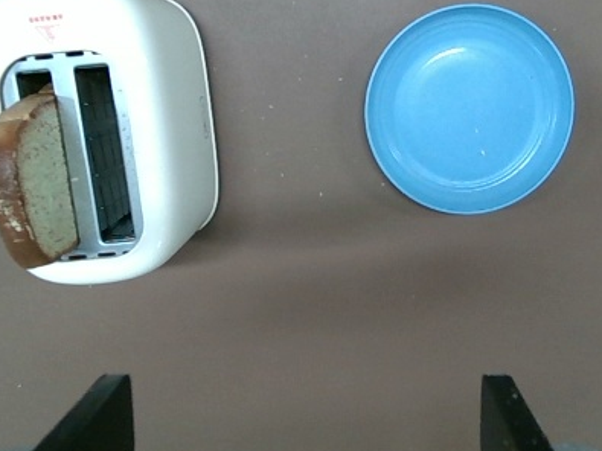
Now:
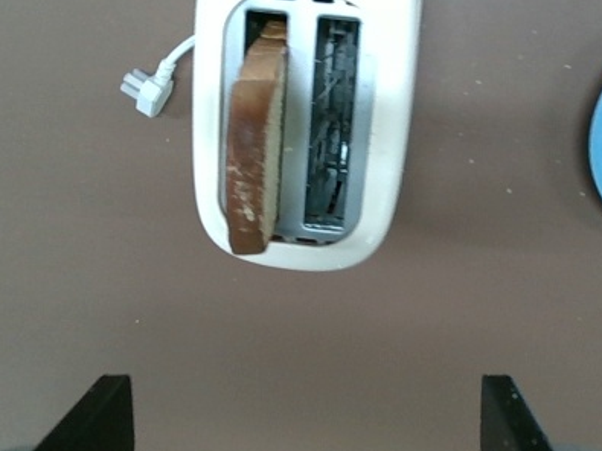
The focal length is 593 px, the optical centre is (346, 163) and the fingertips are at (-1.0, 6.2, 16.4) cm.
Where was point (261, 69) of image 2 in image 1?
[17, 113]
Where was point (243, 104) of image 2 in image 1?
out of view
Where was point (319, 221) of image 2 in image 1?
[119, 237]
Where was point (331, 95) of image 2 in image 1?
[109, 131]
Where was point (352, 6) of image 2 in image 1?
[98, 55]
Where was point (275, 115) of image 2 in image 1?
[37, 147]
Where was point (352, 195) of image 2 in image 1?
[135, 207]
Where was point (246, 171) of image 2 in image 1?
[3, 190]
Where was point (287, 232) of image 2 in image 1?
[89, 250]
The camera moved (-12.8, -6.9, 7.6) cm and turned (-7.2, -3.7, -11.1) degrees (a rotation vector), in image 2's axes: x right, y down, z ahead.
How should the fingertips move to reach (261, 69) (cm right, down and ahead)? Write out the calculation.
Same point in image 1: (17, 113)
Lens distortion: small
Without the rotation = (17, 113) rotated by (7.2, 3.7, 11.1) degrees = (80, -19)
Parallax in x = 80 − 261 = -181 px
Pixels from centre = 80 − 346 = -266 px
Depth = (focal length × move right − pixels from centre × move ahead) / parallax = (593 × (-12.8) − (-266) × 7.6) / (-181) = (-7590.4 − (-2021.6)) / (-181) = -5568.8 / (-181) = 30.8 cm
Right of the camera = (x − centre x) × depth / focal length = (261 − 346) × 30.8 / 593 = -4.4 cm
Down from the camera = (y − centre y) × depth / focal length = (69 − 163) × 30.8 / 593 = -4.9 cm
Offset = (right, down, depth) − fingertips = (-4.4, -4.9, 30.8) − (-1.0, 6.2, 16.4) = (-3.4, -11.1, 14.4) cm
Would closing now pinch that exact spot? no
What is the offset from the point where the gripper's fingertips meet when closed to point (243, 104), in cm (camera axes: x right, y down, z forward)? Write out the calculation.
Same point in image 1: out of view, so can't triangulate
Depth ≈ 27.9 cm
Right of the camera = (x − centre x) × depth / focal length = (243 − 346) × 27.9 / 593 = -4.8 cm
Down from the camera = (y − centre y) × depth / focal length = (104 − 163) × 27.9 / 593 = -2.8 cm
Offset = (right, down, depth) − fingertips = (-4.8, -2.8, 27.9) − (-1.0, 6.2, 16.4) = (-3.8, -9.0, 11.5) cm
Would closing now pinch that exact spot? no
